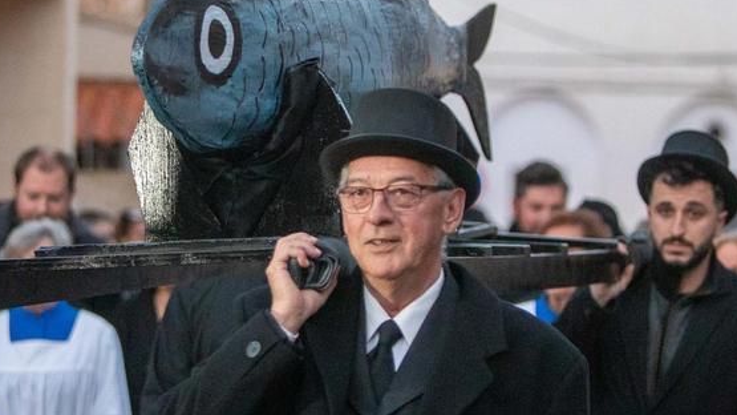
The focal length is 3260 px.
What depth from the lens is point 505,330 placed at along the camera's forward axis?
23.9ft

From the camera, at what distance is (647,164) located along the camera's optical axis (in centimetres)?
1078

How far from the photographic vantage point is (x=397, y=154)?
7161 millimetres

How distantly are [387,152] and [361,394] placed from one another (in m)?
0.53

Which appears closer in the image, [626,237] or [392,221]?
[392,221]

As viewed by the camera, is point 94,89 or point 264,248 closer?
point 264,248

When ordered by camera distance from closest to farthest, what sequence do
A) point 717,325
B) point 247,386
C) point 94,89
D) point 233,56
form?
point 247,386
point 233,56
point 717,325
point 94,89

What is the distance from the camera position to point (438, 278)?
7348 millimetres

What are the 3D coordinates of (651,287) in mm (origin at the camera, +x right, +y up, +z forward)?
(939, -267, 10866)

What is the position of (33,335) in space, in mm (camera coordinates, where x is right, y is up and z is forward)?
(-1268, -486, 12349)

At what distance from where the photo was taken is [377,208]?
279 inches

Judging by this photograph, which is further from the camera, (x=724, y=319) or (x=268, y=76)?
(x=724, y=319)

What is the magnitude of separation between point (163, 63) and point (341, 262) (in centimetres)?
134

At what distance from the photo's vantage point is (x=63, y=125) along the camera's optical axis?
99.6 ft

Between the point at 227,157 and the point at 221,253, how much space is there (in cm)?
69

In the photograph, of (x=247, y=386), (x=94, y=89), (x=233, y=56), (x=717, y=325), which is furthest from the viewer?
(x=94, y=89)

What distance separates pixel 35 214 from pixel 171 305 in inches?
215

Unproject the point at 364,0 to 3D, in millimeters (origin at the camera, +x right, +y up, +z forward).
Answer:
(-10, 543, 8587)

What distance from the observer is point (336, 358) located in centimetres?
705

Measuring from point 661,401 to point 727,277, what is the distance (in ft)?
1.88

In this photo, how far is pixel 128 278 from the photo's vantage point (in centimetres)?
783

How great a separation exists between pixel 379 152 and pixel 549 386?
0.65 metres

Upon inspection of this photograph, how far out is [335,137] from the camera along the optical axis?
820cm
